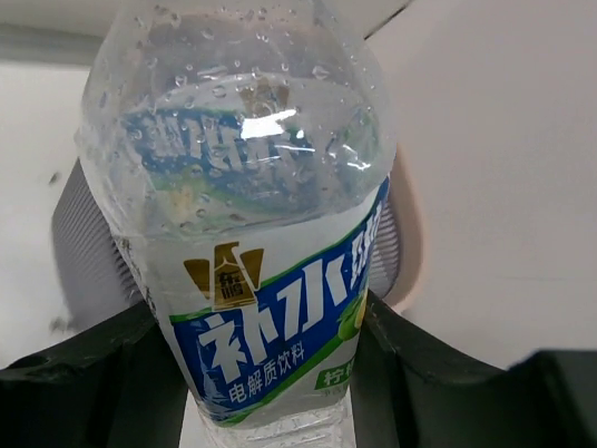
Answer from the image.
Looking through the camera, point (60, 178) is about 49 centimetres away.
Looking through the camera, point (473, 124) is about 71 centimetres away.
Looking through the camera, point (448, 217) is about 76 centimetres away.
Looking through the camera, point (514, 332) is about 71 centimetres away.
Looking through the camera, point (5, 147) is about 47 centimetres away.
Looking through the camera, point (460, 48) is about 71 centimetres away.
